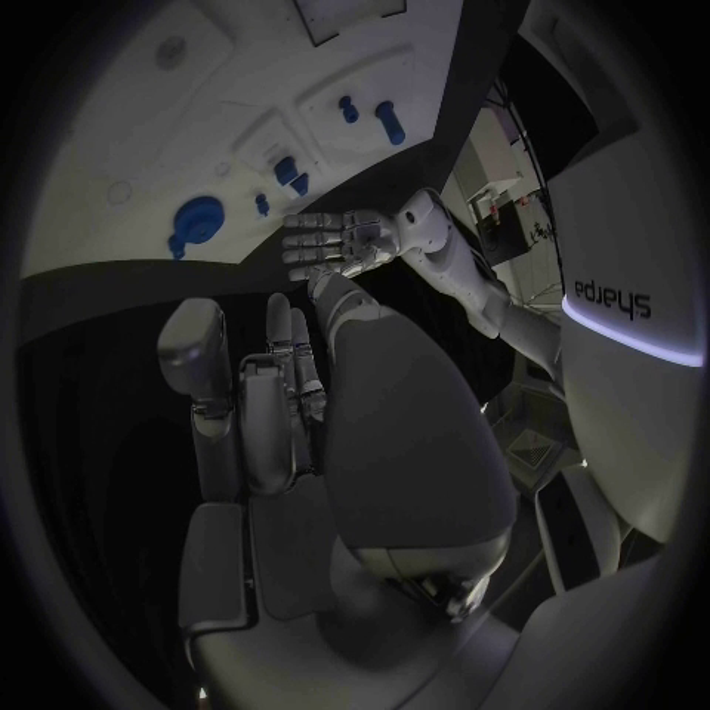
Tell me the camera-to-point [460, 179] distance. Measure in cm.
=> 104.0 centimetres
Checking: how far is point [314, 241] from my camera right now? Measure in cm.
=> 26.2 centimetres
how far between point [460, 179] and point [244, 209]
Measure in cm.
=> 146.8 centimetres
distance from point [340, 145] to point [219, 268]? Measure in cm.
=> 26.6 centimetres
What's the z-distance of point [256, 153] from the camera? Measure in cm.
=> 14.1 centimetres
